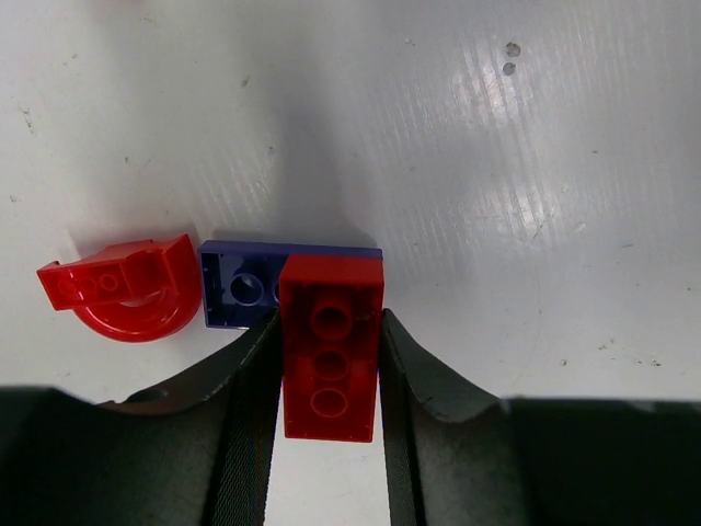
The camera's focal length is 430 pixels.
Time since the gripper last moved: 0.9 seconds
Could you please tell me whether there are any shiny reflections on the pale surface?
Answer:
Yes, light is reflecting off the pale surface, mostly toward the upper right.
Straight-line distance, the red lego seen at (331, 351) to the crosswise purple lego seen at (241, 290)? Use inches. Format: JSON
Answer:
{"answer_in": 1.7}
For this image, is the camera closer to the crosswise purple lego seen at (241, 290) or not, when compared with the spot at pixel (206, 23)? Format: JSON
Answer:
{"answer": false}
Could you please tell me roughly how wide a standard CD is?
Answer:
About 12 centimetres
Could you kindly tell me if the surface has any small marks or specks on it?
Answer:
Yes, there are small dark specks scattered across the surface.
I want to know how far the spot at pixel (206, 23) is from the spot at pixel (405, 215). Use inches. Format: JSON
Answer:
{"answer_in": 3.5}
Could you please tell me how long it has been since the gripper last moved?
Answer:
It has been 0.9 seconds since the gripper last moved.
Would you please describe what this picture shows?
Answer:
A dark two-fingered gripper is at a red toy brick, with a dark blue-purple brick and a red rounded piece nearby on a pale, speckled surface.
